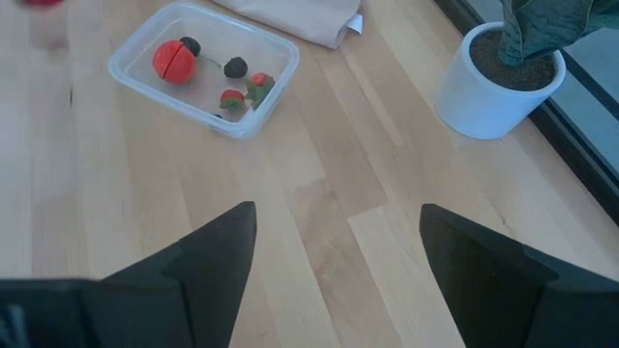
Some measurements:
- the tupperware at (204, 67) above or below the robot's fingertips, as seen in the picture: Above.
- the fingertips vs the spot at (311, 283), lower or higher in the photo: Higher.
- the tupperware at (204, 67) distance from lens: 375 mm.
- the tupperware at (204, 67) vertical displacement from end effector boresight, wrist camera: 44 mm up.
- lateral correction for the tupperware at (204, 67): Left.
